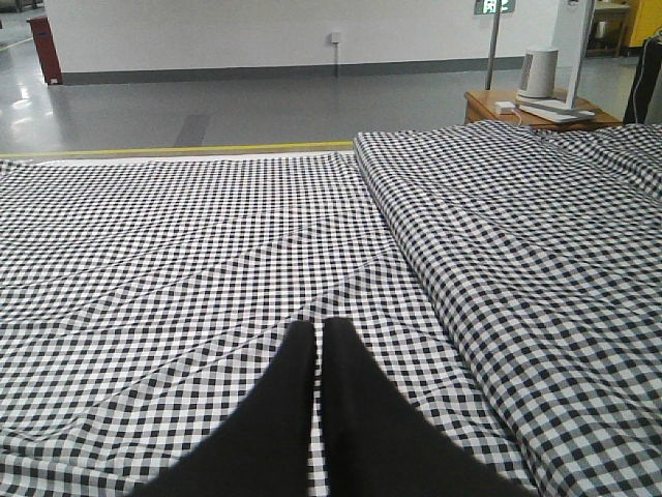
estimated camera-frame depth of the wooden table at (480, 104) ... 1978 mm.
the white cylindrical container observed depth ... 1901 mm.
